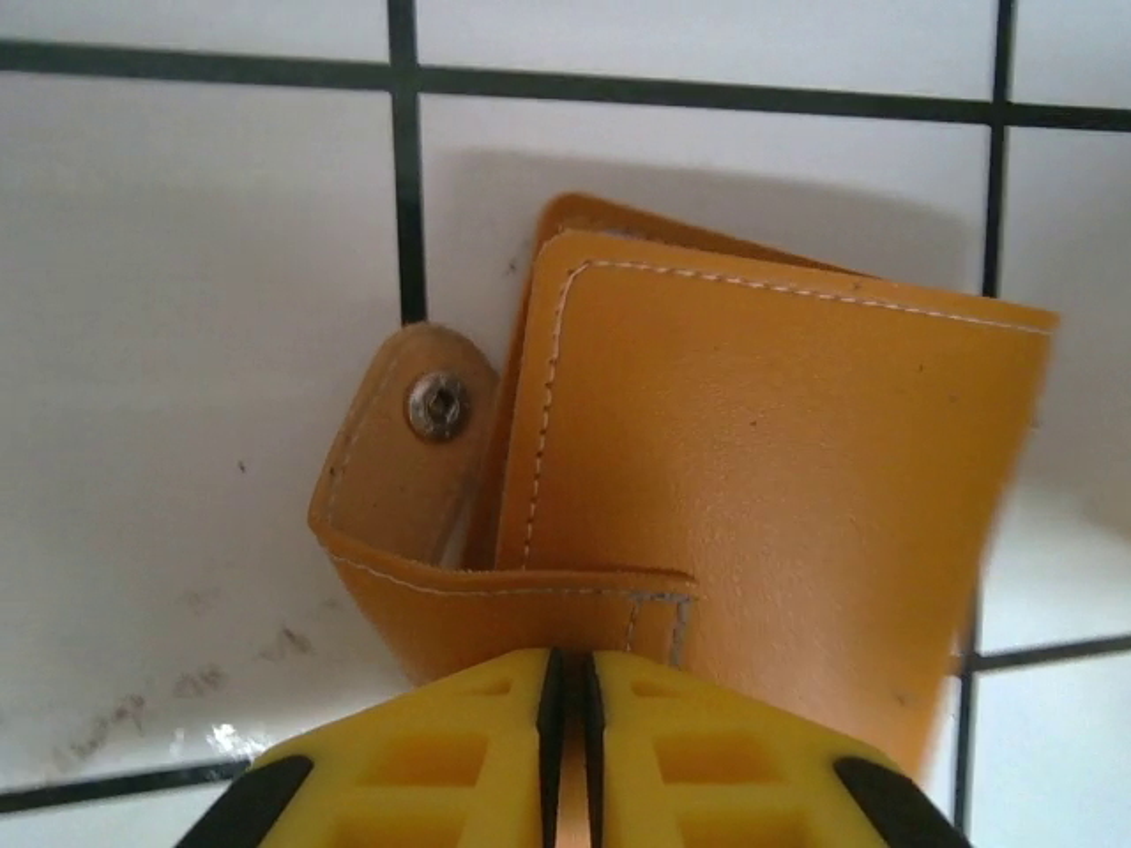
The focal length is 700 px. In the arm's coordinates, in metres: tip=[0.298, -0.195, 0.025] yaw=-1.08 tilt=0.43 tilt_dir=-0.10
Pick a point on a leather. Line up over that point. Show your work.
Leather: pixel (736, 467)
Going straight down, the gripper lands at: (572, 682)
Error right in the picture ≈ 0.019 m
Error up in the picture ≈ 0.029 m
Picture right, in the arm's axes = (cos(yaw), sin(yaw)) = (cos(-1.08), sin(-1.08)) = (0.471, -0.882)
Picture up, in the arm's axes = (-sin(yaw), cos(yaw)) = (0.882, 0.471)
Move = error right × picture right + error up × picture up = 0.019 × (0.471, -0.882) + 0.029 × (0.882, 0.471) = (0.035, -0.003) m
New position = tip + move = (0.298, -0.195) + (0.035, -0.003) = (0.333, -0.198) m
Distance to move = √(0.035² + (-0.003)²) = 0.035 m
Already lined up (within 0.02 m)? 0.035 ≥ 0.02, so no
